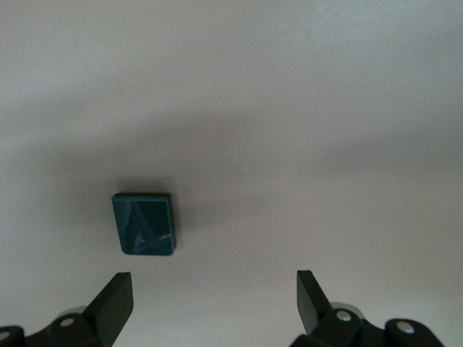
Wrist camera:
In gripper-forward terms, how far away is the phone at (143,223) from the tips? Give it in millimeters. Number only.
181

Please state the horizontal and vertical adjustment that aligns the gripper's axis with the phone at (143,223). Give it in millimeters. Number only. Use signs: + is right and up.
(-98, -22)

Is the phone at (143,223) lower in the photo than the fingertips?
no

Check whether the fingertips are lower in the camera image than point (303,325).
no

